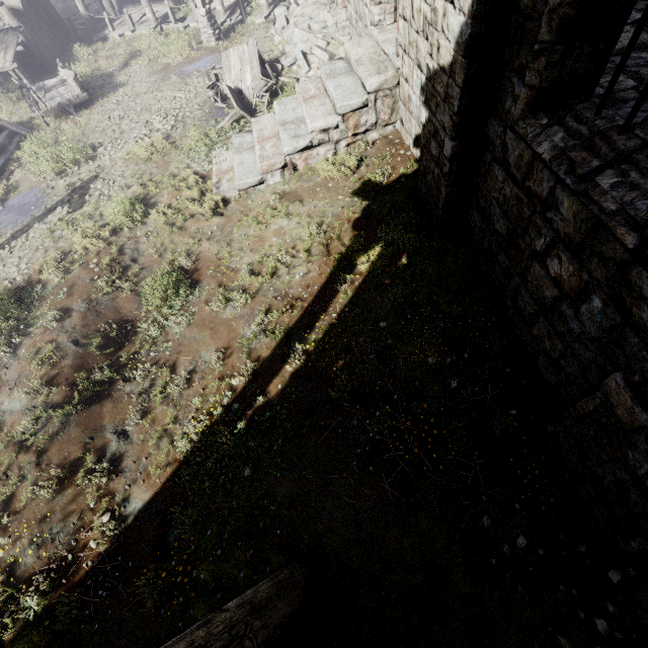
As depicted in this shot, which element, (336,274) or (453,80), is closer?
(453,80)

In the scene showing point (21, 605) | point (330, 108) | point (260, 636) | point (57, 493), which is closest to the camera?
point (260, 636)

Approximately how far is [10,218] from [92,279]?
4.95 m

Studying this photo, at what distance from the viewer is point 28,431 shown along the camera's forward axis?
19.6 ft

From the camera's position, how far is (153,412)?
6.19 m

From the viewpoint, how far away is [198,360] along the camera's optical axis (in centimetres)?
662

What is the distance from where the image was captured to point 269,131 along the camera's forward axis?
8953 millimetres

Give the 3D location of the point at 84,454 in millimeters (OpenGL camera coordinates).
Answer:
(-4284, -2328, -5797)

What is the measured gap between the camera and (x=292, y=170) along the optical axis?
336 inches

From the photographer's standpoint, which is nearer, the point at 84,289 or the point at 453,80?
the point at 453,80

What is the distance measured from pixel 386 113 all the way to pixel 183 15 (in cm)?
1732

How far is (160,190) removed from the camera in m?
9.36

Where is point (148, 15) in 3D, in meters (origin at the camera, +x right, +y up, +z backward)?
(-9.11, 15.98, -16.80)

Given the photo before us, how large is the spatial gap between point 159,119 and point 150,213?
5.41 metres

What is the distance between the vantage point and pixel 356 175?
7504 mm

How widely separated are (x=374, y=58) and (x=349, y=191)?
331 centimetres

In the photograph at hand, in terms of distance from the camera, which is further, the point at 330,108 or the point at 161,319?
the point at 330,108

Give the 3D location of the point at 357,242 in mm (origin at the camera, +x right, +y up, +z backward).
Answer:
(707, 1700, -6758)

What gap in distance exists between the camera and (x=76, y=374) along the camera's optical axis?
261 inches

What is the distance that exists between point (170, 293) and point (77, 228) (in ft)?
13.0

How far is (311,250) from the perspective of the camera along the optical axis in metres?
7.15

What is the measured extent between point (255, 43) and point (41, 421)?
13073 mm

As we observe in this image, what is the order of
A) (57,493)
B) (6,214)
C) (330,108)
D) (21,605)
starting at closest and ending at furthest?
1. (21,605)
2. (57,493)
3. (330,108)
4. (6,214)
